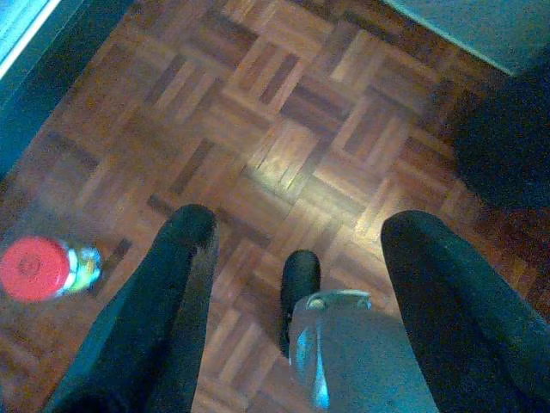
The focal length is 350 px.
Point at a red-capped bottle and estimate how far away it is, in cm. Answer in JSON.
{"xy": [39, 268], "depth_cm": 54.3}
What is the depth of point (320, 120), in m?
0.694
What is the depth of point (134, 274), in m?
0.067
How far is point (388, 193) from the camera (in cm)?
67.5
